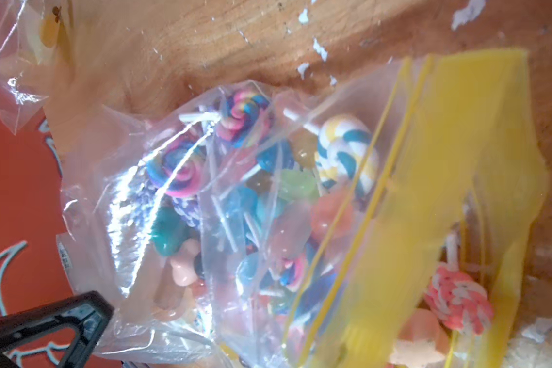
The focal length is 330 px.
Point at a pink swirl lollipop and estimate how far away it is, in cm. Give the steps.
Pixel: (456, 296)
Edges: (447, 327), (472, 278)
Span in the image = sqrt((472 - 447)^2 + (327 - 278)^2) = 55 px
True span ≈ 1.7 cm
Depth = focal length * true span / span in the image = 330 * 1.7 / 55 = 10.2 cm
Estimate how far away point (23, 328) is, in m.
0.166
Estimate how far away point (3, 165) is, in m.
0.475
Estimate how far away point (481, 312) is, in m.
0.098
